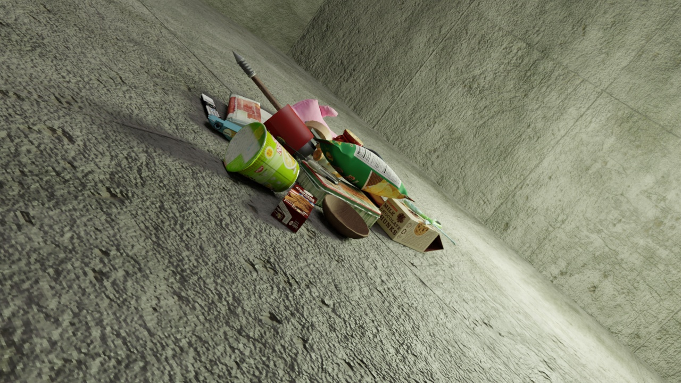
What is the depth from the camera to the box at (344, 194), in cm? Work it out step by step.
Edges: (298, 176), (378, 218)
Real span parallel to the image plane ≈ 20.2 cm
Span in the image = √((378 − 298)² + (218 − 176)²) = 90 px
Focal length ≈ 490 px
Distance = focal length × real span / span in the image = 490 × 20.2 / 90 = 110.0 cm
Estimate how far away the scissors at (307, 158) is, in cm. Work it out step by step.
Edges: (276, 137), (339, 181)
Real span parallel to the image plane ≈ 16.5 cm
Span in the image = √((339 − 276)² + (181 − 137)²) = 77 px
Distance = focal length × real span / span in the image = 490 × 16.5 / 77 = 105.0 cm
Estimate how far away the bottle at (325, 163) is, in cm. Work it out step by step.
Edges: (317, 148), (339, 178)
Real span parallel to the image plane ≈ 10.1 cm
Span in the image = √((339 − 317)² + (178 − 148)²) = 37 px
Distance = focal length × real span / span in the image = 490 × 10.1 / 37 = 133.8 cm
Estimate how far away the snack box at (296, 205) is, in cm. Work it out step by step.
Edges: (307, 191), (283, 224)
Real span parallel to the image plane ≈ 7.2 cm
Span in the image = √((307 − 283)² + (224 − 191)²) = 41 px
Distance = focal length × real span / span in the image = 490 × 7.2 / 41 = 86.0 cm
